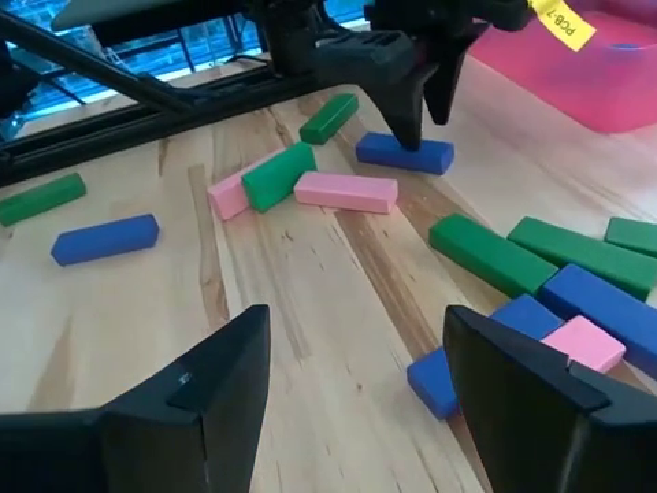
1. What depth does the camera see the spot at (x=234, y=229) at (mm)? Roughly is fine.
335 mm
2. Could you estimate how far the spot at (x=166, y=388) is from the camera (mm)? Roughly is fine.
65 mm
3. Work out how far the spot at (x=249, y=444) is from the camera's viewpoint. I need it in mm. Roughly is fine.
86 mm
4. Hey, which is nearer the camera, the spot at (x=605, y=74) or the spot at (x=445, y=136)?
the spot at (x=605, y=74)
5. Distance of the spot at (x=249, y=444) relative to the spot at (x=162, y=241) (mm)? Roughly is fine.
280 mm
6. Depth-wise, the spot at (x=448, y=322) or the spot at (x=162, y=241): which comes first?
the spot at (x=448, y=322)
